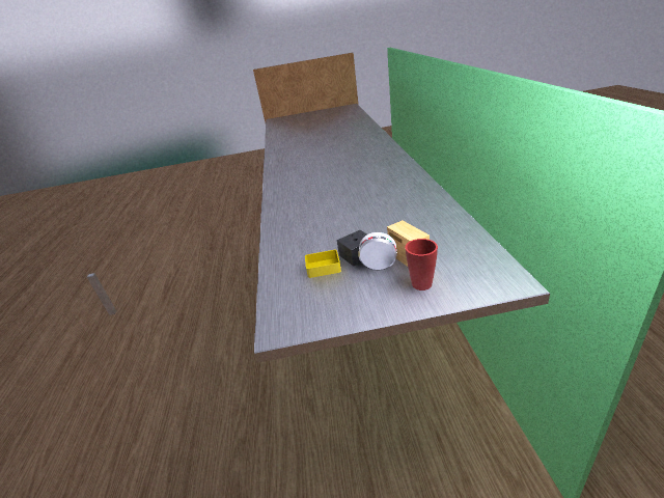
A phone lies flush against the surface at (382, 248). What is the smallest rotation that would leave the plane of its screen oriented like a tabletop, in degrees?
90 deg
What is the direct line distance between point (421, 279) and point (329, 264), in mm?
240 mm
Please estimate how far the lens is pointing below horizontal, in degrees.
32 deg
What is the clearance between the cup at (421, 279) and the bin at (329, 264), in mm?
164 mm
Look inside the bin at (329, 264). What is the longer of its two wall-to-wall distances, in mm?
75 mm
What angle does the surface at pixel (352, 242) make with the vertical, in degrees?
89 deg
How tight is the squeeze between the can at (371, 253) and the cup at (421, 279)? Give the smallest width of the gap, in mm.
49 mm
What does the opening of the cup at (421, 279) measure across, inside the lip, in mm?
56 mm
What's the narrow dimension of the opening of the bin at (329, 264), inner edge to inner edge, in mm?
57 mm
